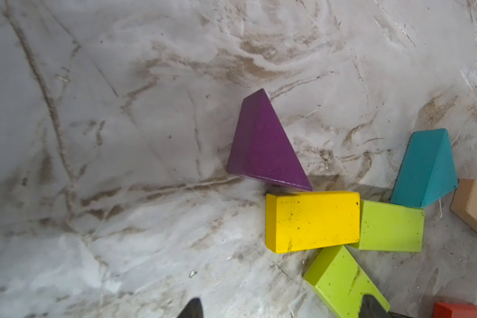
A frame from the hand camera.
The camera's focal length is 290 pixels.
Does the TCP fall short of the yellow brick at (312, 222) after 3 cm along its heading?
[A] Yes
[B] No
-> [A] Yes
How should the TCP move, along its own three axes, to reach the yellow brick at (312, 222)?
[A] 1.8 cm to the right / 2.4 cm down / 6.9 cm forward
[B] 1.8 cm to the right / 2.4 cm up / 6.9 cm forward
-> [A] 1.8 cm to the right / 2.4 cm down / 6.9 cm forward
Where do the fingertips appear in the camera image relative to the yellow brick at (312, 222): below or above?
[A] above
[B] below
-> [B] below
